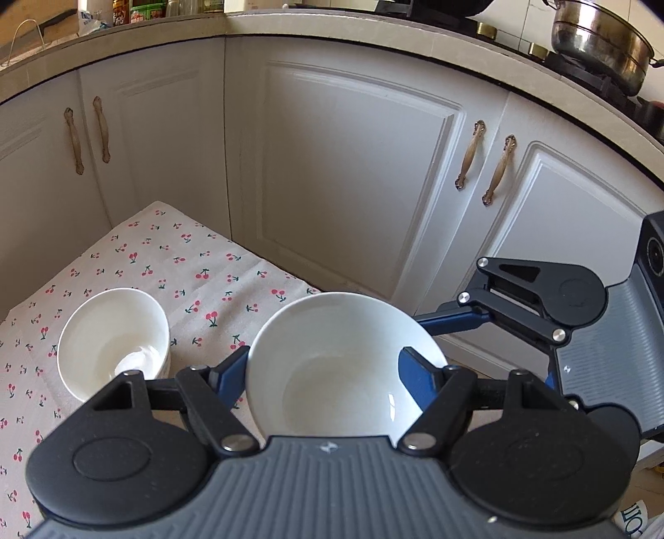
distance camera to the spot at pixel (x=211, y=282): 31.7 centimetres.
the spot at pixel (x=343, y=210) range from camera: 72.3 centimetres.
depth to the spot at pixel (x=250, y=342): 27.7 centimetres.
the spot at pixel (x=126, y=203) range from camera: 58.0 centimetres.
